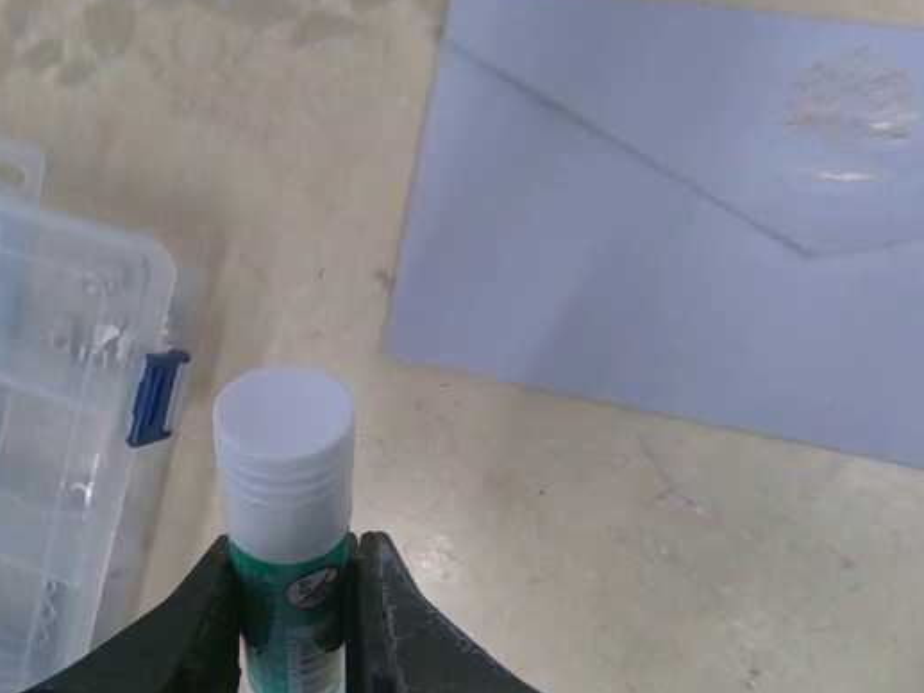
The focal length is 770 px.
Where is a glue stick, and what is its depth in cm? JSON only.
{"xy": [285, 411], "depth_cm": 11.2}
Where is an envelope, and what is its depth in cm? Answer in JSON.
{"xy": [753, 227], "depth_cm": 21.0}
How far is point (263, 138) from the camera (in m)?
0.237
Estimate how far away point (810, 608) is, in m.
0.222
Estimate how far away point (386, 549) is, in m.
0.141
